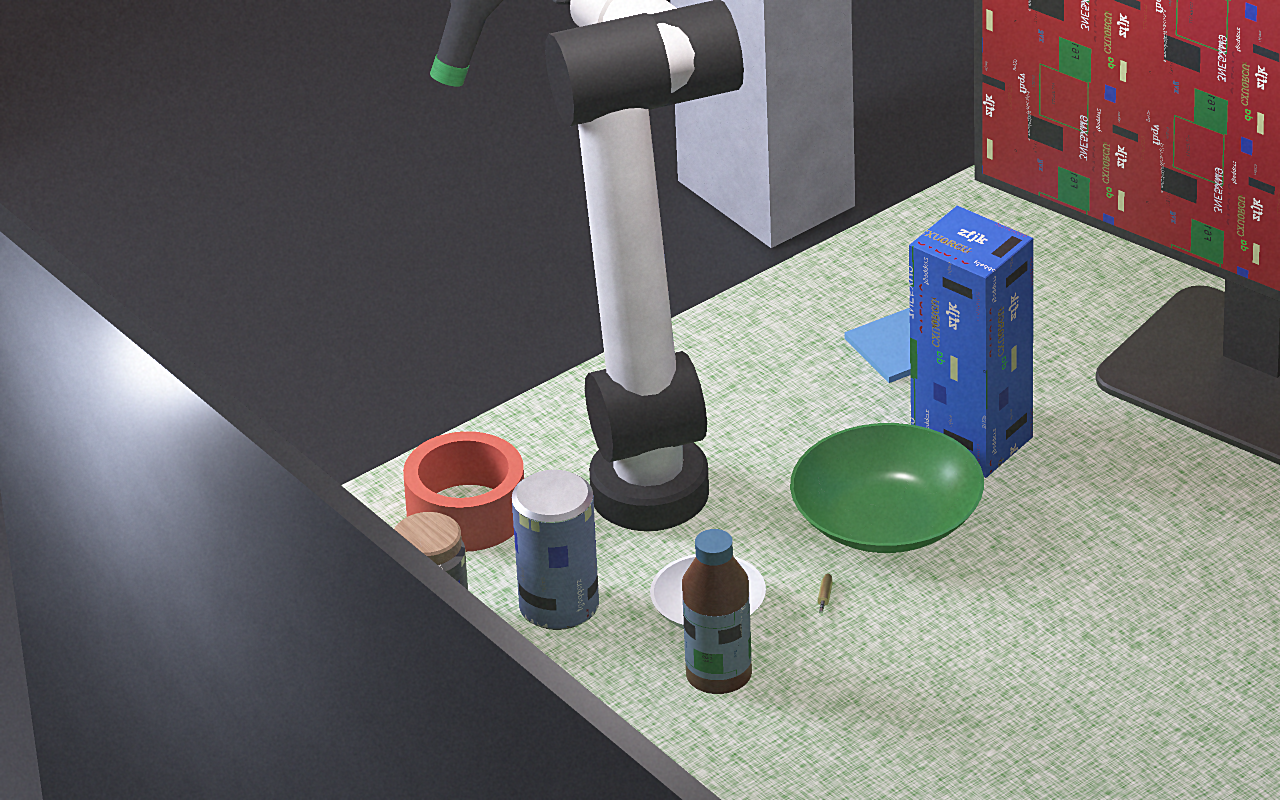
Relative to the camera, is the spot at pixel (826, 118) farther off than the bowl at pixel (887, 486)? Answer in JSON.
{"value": true}
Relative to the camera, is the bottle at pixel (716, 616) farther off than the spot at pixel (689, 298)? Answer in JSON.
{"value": false}
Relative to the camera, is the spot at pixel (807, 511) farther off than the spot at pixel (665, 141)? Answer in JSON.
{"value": false}
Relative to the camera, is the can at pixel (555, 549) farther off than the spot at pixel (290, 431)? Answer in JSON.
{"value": false}
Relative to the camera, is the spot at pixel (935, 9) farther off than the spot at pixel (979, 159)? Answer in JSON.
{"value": true}
